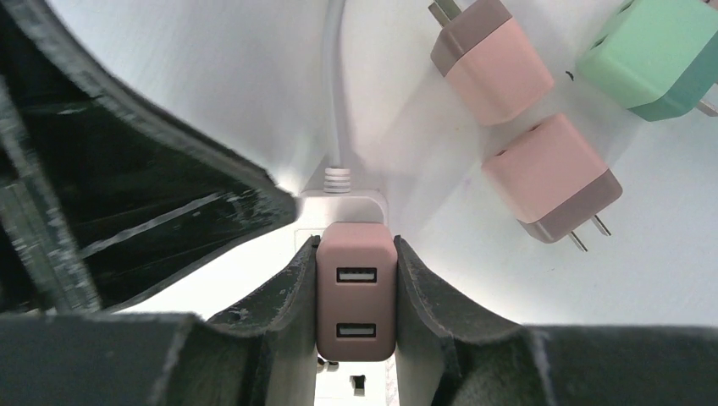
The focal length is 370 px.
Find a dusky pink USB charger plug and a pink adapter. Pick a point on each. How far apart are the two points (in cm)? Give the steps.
Dusky pink USB charger plug: pixel (357, 255), depth: about 11.0 cm
Pink adapter: pixel (555, 182), depth: about 14.9 cm
Gap in the image plane: about 8.4 cm
Depth gap = 14.9 - 11.0 = 3.9 cm
Straight-line distance = sqrt(gap in the image plane^2 + depth gap^2) = sqrt(8.4^2 + 3.9^2) = 9.3 cm
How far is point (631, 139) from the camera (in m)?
0.170
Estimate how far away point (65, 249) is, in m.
0.097
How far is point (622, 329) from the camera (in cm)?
3.4
